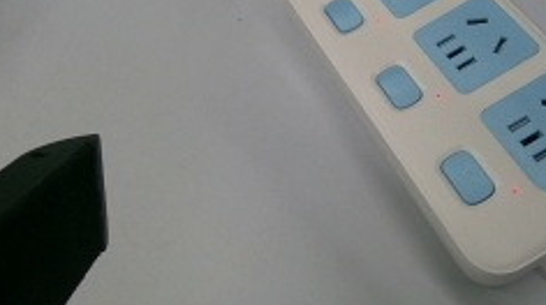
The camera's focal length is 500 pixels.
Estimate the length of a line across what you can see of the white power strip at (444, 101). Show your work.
Real span ≈ 7.3 cm
Opposite edges: (390, 156), (526, 20)
Span in pixels = √((526 − 390)² + (156 − 20)²) = 192 px
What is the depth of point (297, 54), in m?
0.234
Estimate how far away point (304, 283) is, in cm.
18.8
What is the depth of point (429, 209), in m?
0.168
